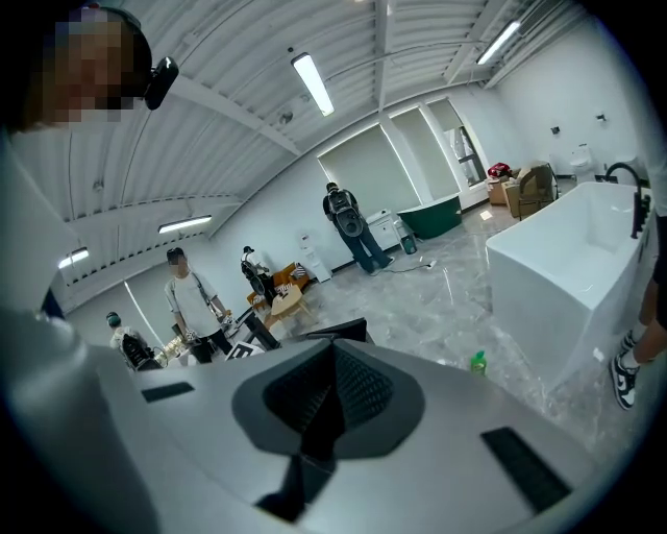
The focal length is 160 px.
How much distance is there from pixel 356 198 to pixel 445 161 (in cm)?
227.3

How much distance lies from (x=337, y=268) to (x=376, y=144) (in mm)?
3038

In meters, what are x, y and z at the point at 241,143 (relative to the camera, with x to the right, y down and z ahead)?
(-1.471, -1.904, 1.909)

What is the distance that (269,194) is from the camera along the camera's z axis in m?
3.50

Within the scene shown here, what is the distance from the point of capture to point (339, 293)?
270.2 cm

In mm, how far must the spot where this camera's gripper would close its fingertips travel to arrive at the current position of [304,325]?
2334

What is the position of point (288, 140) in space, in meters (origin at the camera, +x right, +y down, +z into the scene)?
(-0.873, -2.346, 2.473)

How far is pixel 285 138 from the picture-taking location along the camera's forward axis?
7.714 ft

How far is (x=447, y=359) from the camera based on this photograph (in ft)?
2.64

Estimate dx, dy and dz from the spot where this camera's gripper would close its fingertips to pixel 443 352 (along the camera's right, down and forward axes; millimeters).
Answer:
(763, 560, 762)

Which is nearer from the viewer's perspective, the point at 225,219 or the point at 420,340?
the point at 420,340

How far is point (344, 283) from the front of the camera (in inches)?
118.40

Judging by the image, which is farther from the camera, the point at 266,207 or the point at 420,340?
the point at 266,207

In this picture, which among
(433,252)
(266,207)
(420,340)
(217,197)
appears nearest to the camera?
(420,340)

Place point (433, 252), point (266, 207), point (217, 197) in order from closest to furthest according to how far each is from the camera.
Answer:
point (433, 252) < point (217, 197) < point (266, 207)

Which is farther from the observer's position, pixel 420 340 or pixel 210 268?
pixel 210 268

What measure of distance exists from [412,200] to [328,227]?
201.4 cm

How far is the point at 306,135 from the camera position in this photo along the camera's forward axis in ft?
8.70

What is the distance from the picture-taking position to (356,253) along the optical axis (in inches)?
103.05

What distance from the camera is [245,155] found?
227.2cm

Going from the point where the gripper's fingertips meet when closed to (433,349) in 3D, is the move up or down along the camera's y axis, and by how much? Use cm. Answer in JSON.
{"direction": "down", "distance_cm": 56.9}

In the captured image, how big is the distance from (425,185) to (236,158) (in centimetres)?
385.0

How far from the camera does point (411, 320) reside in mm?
1316

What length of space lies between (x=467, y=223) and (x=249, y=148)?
416.3 cm

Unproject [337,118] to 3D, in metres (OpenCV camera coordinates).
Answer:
(0.063, -2.920, 2.488)

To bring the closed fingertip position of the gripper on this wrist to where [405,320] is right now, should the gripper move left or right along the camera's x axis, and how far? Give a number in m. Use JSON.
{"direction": "right", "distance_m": 0.686}

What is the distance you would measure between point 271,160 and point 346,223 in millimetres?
2270
